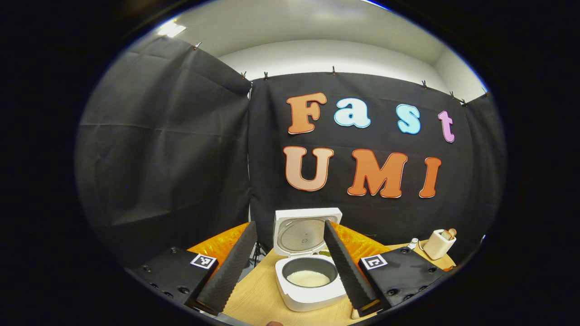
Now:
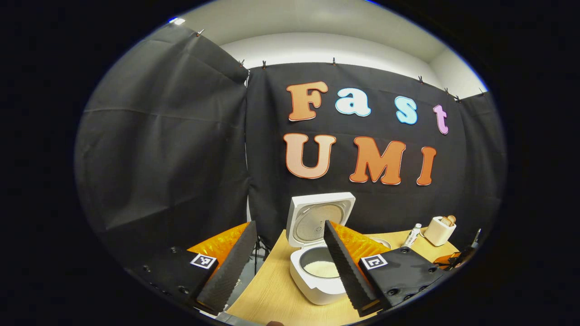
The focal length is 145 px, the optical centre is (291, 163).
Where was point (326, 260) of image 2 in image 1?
[311, 269]
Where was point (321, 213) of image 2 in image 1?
[305, 226]
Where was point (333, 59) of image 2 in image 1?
[333, 68]
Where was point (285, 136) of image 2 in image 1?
[285, 149]
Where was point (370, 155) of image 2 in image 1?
[369, 168]
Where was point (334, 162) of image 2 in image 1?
[332, 175]
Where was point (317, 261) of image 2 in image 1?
[302, 270]
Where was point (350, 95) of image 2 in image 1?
[350, 105]
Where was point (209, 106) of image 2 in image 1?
[211, 120]
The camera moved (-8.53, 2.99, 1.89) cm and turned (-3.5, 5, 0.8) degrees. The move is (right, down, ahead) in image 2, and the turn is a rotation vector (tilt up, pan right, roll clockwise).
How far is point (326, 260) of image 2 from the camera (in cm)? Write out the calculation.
Same point in image 1: (311, 269)
Lens distortion: too large to triangulate
Depth ≈ 47.9 cm
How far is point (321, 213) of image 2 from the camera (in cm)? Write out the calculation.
Same point in image 1: (305, 226)
Lens distortion: too large to triangulate
Depth ≈ 43.2 cm
